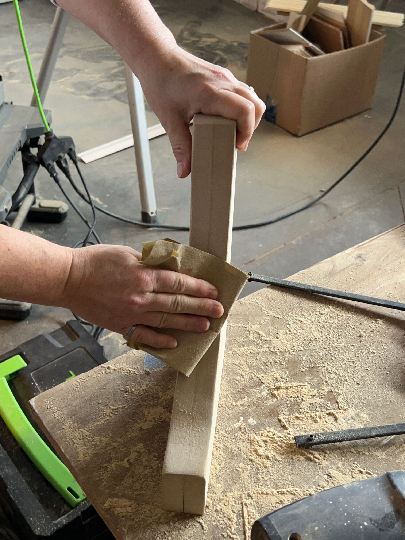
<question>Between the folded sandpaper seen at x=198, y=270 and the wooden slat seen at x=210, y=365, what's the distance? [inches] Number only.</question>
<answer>4.4</answer>
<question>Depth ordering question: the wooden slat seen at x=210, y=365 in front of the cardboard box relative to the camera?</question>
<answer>Yes.</answer>
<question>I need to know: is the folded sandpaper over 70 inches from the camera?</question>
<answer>No.</answer>
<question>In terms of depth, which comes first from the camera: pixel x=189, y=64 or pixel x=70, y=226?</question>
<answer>pixel x=189, y=64</answer>
